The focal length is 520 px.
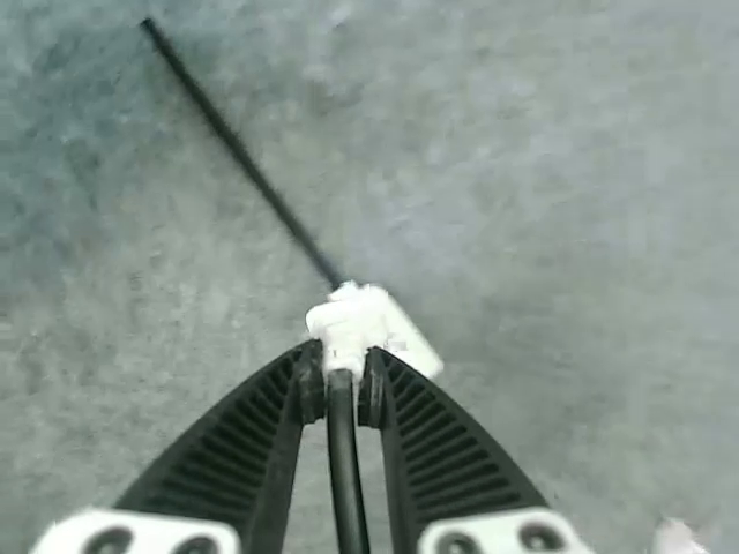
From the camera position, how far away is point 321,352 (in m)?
0.134

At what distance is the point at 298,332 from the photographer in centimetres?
24.1

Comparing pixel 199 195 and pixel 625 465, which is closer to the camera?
pixel 199 195

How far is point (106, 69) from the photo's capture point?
20.2 cm

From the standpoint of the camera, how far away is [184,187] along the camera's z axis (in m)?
0.217

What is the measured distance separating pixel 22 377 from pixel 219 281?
0.303 ft

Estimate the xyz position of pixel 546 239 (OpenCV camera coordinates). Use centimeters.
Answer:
(8.1, -1.9, 25.5)

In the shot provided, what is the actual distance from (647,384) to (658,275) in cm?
6.2

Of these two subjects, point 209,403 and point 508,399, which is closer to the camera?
point 209,403

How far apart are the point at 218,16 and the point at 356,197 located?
8.9 cm

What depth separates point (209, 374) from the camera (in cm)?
23.8

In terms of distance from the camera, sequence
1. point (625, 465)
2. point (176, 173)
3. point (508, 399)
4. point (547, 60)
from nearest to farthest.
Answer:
point (176, 173)
point (547, 60)
point (508, 399)
point (625, 465)

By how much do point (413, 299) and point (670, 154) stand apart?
146mm

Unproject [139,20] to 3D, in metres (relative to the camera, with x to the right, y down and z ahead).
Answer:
(-0.093, -0.099, 0.200)

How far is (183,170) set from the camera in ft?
0.706

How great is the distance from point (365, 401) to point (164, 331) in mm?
140

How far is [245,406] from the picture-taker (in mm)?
103

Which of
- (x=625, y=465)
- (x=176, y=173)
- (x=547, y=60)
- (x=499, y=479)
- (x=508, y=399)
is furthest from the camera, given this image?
(x=625, y=465)

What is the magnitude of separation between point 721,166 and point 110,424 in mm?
320

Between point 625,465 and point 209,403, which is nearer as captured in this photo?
point 209,403

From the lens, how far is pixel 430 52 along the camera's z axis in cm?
22.5

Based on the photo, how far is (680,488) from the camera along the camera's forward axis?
12.09 inches

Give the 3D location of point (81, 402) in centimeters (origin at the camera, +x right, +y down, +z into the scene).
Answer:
(-13.2, 5.5, 23.0)
